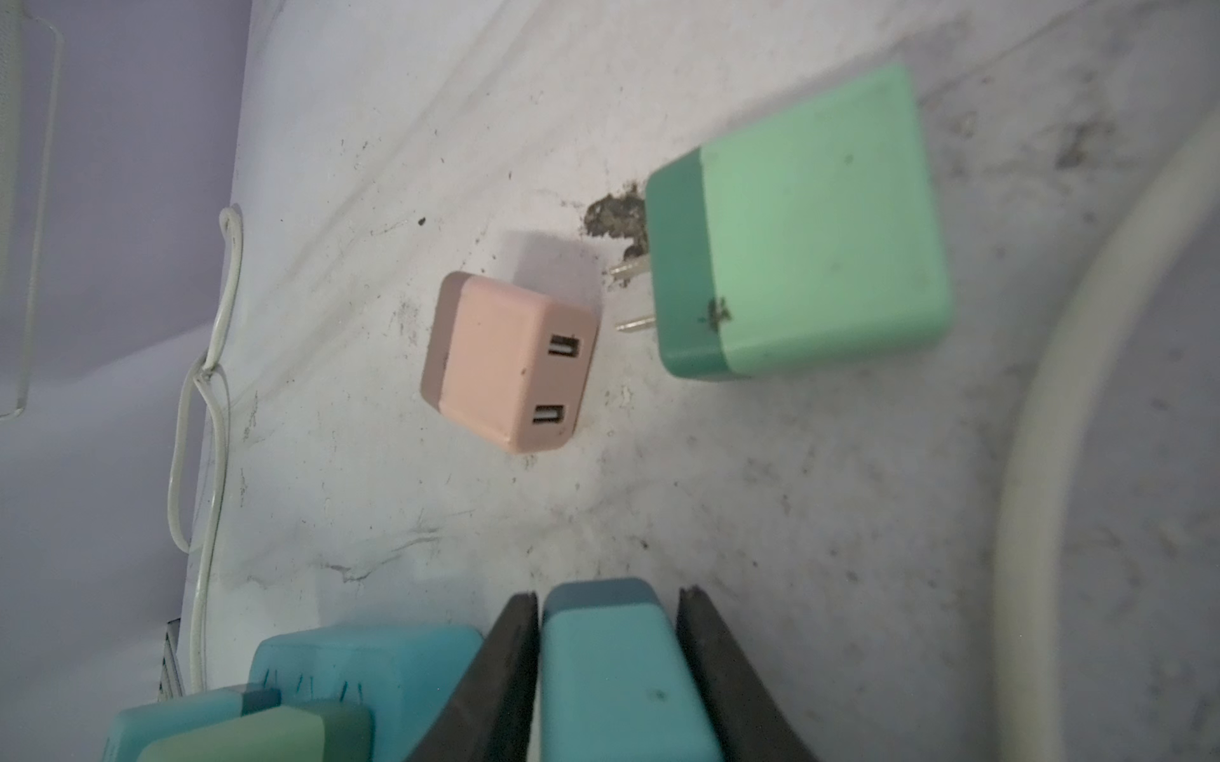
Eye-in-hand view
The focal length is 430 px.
Q1. How far away from the viewer does the loose green plug at (806,224) sit? Tell me briefly.
A1. 6.8 cm, roughly.

Q2. How far away from the viewer does the blue plug at (607,659) sit? Tell me briefly.
A2. 7.7 cm, roughly.

Q3. How far away from the viewer does the loose pink plug at (509,362) sit? Tell me briefly.
A3. 11.1 cm, roughly.

Q4. how wide the loose pink plug at (509,362) is? Tell me briefly.
A4. Somewhere near 5.0 cm.

